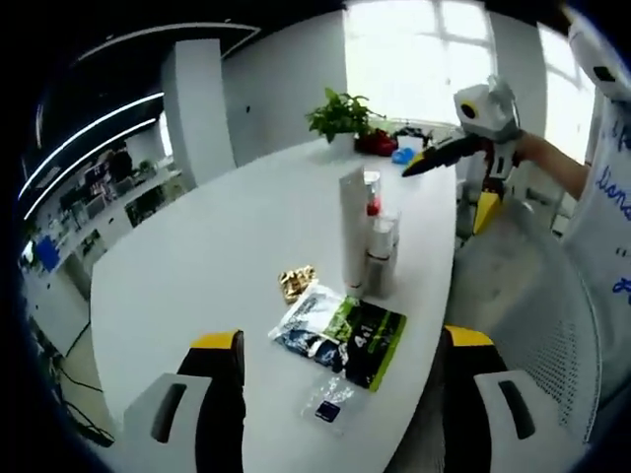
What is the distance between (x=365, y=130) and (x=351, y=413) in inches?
45.53

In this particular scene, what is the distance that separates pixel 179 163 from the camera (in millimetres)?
2055

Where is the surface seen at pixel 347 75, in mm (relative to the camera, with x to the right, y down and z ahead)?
(137, -1922, 1822)

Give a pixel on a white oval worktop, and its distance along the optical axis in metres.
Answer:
(197, 266), 0.390 metres

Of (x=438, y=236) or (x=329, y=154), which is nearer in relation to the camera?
(x=438, y=236)

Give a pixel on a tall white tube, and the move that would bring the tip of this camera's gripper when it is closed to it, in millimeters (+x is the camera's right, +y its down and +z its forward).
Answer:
(352,229), offset (21, -66, 106)

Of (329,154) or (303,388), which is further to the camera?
(329,154)

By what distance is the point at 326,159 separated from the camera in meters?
1.04

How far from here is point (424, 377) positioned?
0.19 meters

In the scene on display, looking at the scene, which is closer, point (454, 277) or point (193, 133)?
point (454, 277)

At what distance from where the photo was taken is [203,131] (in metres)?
1.98

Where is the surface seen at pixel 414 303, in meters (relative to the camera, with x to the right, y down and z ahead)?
(0.118, 0.089, 0.288)

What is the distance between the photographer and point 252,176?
0.92 meters

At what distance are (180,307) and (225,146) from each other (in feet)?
9.37

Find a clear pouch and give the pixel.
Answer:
(308,323)

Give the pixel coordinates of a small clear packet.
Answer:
[329,399]

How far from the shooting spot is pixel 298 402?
0.18 meters

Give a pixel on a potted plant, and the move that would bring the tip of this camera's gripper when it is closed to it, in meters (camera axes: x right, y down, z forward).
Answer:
(342,114), offset (0.039, -0.716, 0.814)

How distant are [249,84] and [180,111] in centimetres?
116.1

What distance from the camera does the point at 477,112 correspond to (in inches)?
6.56

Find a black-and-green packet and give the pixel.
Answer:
(367,338)

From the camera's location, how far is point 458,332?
89 millimetres

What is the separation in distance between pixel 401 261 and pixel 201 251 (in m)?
0.45
